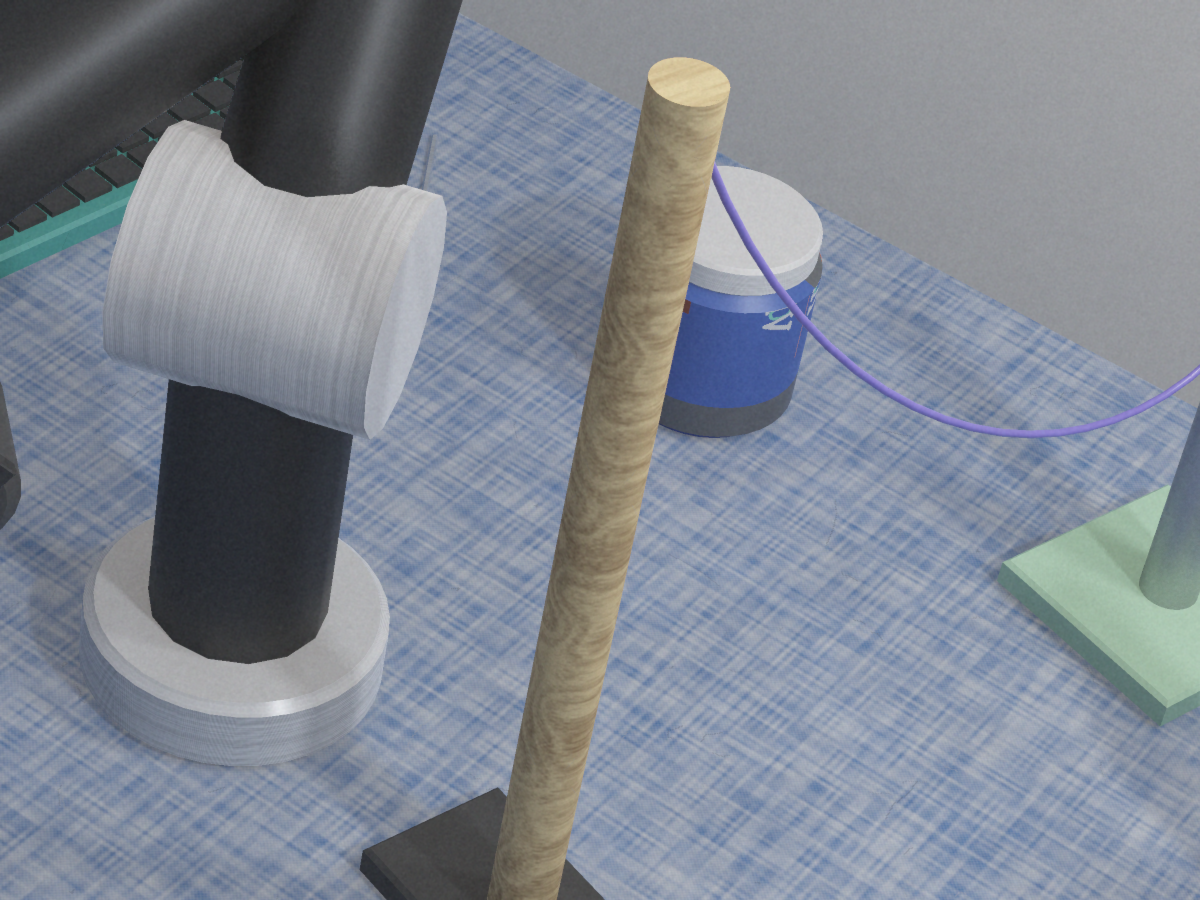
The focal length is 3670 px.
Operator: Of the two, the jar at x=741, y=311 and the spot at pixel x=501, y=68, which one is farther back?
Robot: spot at pixel x=501, y=68
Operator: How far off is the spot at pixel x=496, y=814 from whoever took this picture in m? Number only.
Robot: 1.42
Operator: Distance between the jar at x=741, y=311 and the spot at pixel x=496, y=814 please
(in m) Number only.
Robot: 0.27
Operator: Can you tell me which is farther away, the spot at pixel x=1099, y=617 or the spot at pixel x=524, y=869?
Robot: spot at pixel x=1099, y=617
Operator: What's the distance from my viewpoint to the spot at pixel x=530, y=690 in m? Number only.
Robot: 1.30
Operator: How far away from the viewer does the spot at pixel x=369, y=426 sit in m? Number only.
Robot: 1.34
